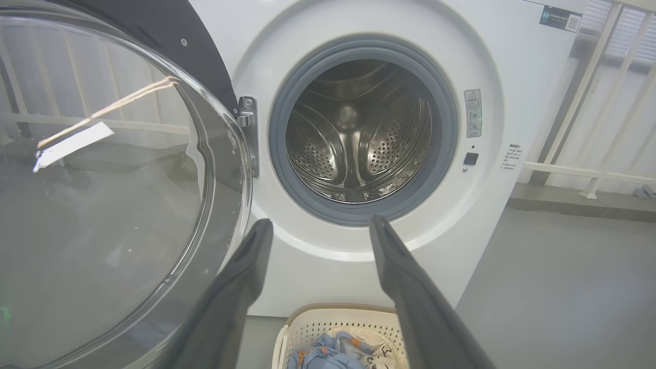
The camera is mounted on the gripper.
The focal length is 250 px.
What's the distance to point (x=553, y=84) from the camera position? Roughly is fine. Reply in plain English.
The z-distance from the camera to point (x=553, y=84) is 38 cm.

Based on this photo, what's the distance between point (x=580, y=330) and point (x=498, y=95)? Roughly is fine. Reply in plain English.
The distance from point (x=580, y=330) to point (x=498, y=95) is 75 cm.

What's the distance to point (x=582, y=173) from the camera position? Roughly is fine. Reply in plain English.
The camera is separated from point (x=582, y=173) by 135 cm.

